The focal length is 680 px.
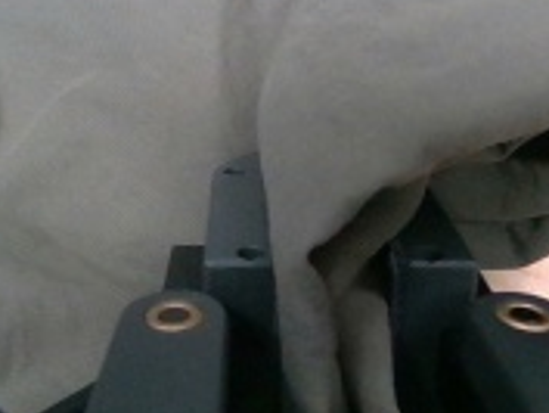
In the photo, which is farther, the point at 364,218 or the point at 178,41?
the point at 178,41

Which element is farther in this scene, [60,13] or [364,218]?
[60,13]

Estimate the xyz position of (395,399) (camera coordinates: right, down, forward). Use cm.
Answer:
(1.4, 2.2, 7.9)

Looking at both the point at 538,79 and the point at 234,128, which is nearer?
the point at 538,79

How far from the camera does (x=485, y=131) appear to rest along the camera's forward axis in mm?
77

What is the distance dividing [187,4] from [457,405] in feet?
0.30

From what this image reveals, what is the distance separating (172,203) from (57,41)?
0.141ft

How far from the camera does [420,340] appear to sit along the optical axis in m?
0.08

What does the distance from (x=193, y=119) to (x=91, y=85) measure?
0.074ft

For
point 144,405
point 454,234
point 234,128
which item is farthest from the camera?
point 234,128

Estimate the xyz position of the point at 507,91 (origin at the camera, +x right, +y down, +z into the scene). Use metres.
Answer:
(0.026, -0.013, 0.077)

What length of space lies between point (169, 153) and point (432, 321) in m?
0.06

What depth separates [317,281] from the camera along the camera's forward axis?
0.08 metres

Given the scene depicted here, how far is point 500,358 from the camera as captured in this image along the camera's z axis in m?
0.07

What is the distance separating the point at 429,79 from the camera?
0.08 meters

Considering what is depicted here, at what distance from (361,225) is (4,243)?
0.228 feet

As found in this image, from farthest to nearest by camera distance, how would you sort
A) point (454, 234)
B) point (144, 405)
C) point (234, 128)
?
point (234, 128) → point (454, 234) → point (144, 405)

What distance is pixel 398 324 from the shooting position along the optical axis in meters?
0.08

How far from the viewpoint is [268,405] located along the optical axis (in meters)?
0.08

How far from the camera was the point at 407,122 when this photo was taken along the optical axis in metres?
0.08

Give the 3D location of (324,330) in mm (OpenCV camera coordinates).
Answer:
(6, 14, 77)

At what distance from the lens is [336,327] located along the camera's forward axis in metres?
0.08
